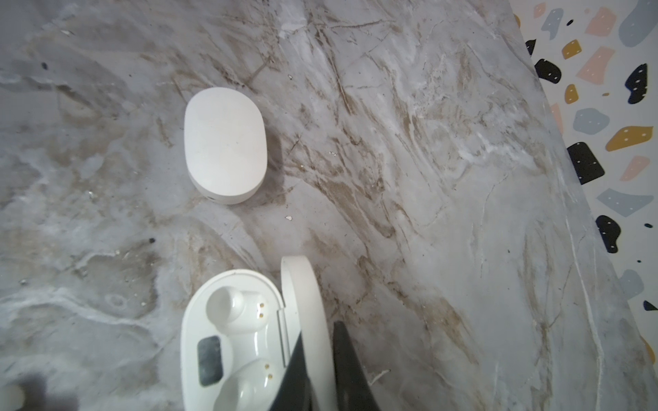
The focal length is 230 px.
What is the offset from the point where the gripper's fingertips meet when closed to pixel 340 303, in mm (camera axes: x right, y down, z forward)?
(12, 11, 56)

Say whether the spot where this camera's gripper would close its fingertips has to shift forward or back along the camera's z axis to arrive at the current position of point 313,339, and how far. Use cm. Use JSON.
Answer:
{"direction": "back", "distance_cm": 2.4}

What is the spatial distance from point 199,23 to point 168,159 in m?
0.098

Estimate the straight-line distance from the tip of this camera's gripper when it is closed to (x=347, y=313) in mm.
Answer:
61

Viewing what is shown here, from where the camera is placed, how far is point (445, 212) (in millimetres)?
209

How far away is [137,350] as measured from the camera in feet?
0.350

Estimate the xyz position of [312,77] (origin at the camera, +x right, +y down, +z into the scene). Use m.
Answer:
(-0.009, -0.095, 0.187)

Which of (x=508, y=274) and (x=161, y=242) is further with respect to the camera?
(x=508, y=274)

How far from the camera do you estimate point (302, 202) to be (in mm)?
157

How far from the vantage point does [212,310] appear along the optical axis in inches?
3.68

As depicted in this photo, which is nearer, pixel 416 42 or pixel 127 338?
pixel 127 338

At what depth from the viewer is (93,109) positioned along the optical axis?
0.123 metres

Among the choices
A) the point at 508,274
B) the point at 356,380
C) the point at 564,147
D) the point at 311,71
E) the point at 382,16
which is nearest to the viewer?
the point at 356,380

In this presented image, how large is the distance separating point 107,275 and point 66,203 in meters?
0.037

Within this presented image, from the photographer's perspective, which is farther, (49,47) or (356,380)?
(49,47)

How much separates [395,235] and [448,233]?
0.059 metres

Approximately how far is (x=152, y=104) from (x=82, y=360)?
0.403 feet

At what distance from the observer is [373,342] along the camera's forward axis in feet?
0.500

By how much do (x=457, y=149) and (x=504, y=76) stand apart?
0.599ft

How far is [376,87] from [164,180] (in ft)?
0.606

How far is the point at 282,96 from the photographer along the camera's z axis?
0.171 m

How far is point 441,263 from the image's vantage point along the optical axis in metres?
0.193

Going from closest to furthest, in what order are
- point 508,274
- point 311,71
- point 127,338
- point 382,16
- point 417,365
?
point 127,338 < point 417,365 < point 311,71 < point 508,274 < point 382,16

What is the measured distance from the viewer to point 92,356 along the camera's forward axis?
101mm

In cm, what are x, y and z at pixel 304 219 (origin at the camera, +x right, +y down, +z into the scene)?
(-1.3, 1.1, 15.4)

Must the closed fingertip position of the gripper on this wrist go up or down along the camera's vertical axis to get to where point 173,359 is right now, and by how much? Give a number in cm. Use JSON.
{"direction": "down", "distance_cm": 2.0}

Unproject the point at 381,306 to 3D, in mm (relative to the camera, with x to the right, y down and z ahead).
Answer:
(41, 68, 161)
